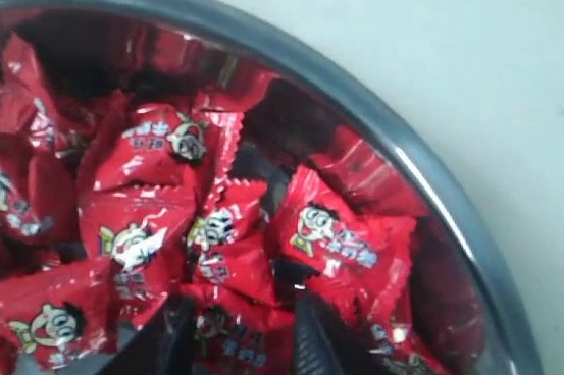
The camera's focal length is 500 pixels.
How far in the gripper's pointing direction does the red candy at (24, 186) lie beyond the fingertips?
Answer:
0.8 in from the fingertips.
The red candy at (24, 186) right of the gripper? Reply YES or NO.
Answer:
NO.
